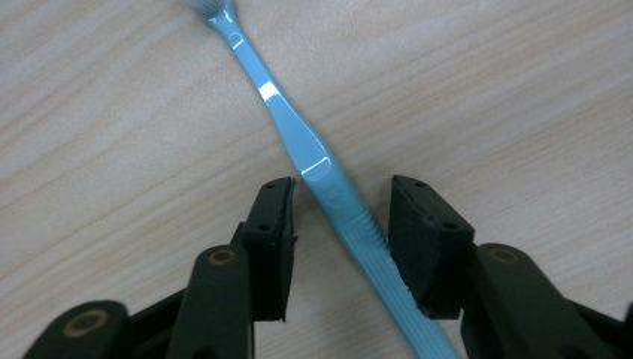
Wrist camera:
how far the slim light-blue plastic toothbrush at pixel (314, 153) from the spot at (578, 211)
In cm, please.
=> 9.4 centimeters
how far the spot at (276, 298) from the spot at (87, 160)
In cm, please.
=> 8.9 centimeters
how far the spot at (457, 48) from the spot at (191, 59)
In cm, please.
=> 8.6 centimeters
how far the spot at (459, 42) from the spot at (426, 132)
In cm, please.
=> 2.9 centimeters
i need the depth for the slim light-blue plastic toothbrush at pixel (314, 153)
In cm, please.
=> 11.0 centimeters
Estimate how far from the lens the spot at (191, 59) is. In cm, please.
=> 10.6 centimeters
